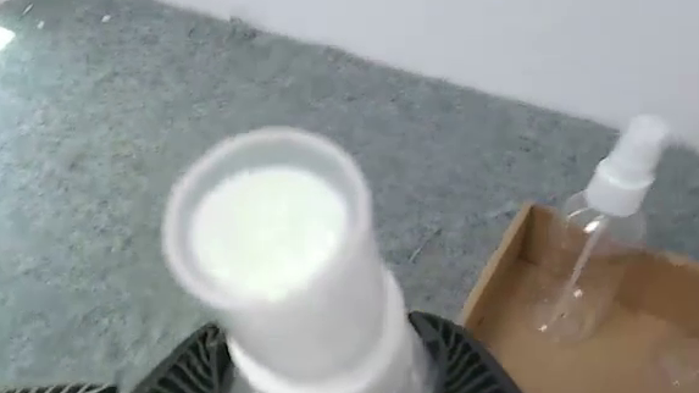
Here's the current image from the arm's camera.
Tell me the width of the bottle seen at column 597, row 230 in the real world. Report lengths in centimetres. 4.7 centimetres
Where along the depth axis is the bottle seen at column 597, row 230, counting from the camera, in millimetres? 296 millimetres
